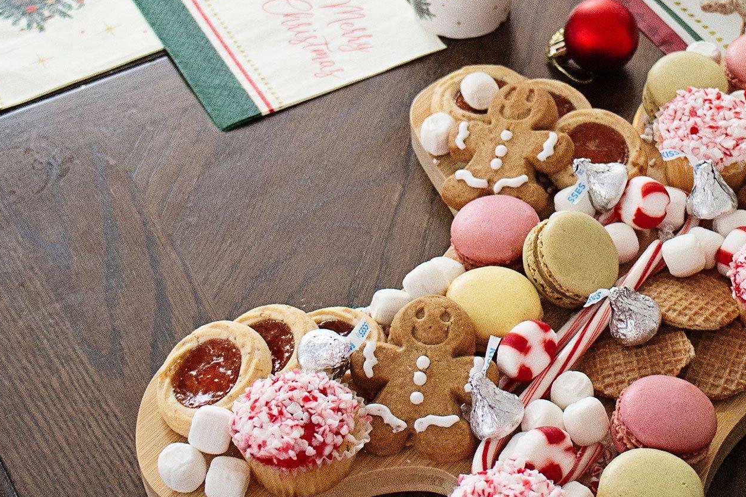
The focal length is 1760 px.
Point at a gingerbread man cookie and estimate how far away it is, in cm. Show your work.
Position in the image: (423, 382)
Edge pixels: (416, 448), (434, 294)
Apparent span = sqrt((434 - 416)^2 + (448 - 294)^2) = 155 px
Physical span ≈ 6.6 cm
Depth = focal length * physical span / apparent span = 1760 * 6.6 / 155 = 74.9 cm
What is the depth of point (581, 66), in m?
0.902
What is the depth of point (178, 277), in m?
0.809
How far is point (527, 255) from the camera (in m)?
0.780
